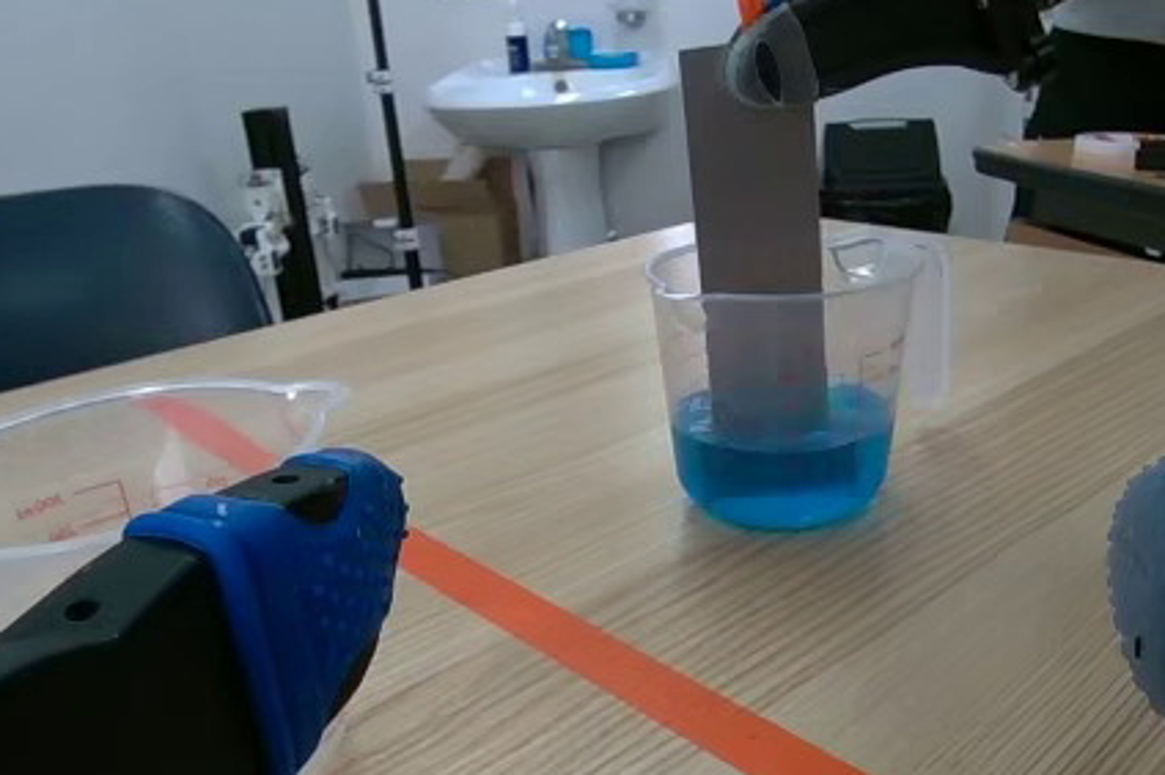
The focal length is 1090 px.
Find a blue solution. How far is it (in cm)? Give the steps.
Pixel: (806, 482)
Edges: (676, 466), (887, 453)
Apparent size = sqrt((887 - 676)**2 + (466 - 453)**2) = 211 px
Physical size ~ 7.3 cm
Distance = focal length * physical size / apparent size = 1090 * 7.3 / 211 = 37.7 cm
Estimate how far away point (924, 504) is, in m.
0.39
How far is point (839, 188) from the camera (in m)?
2.34
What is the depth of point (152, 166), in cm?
213.9
